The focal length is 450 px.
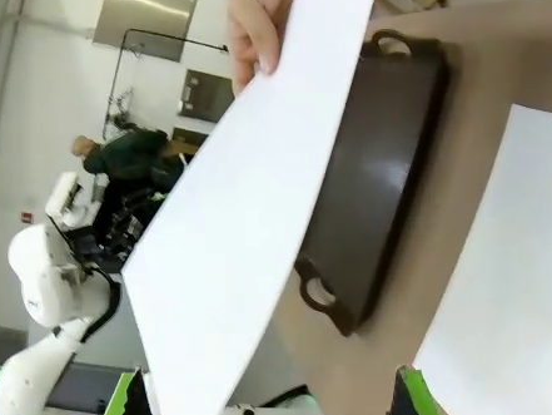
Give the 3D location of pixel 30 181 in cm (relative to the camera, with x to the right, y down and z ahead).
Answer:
(-243.8, -30.2, 405.8)

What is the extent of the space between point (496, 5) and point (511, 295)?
31.4cm

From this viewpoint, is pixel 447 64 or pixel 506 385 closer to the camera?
pixel 506 385

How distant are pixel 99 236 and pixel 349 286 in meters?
0.379

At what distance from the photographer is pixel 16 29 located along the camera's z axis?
3.609 metres

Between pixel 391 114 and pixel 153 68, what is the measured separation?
3.915 meters

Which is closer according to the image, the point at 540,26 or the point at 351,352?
the point at 540,26

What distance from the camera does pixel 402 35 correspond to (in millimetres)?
549

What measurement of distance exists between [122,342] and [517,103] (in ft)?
16.962

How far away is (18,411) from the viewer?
0.738 meters

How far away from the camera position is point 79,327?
0.802 meters

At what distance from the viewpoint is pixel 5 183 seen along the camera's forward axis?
156.99 inches

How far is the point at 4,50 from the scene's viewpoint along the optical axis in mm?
3478

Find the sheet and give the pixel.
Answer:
(242, 221)

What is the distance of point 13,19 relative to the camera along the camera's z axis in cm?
346.5

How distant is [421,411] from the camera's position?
4.23 inches

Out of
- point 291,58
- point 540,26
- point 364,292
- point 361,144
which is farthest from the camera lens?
point 361,144

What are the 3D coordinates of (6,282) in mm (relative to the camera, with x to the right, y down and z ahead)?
(-2926, 765, 4266)
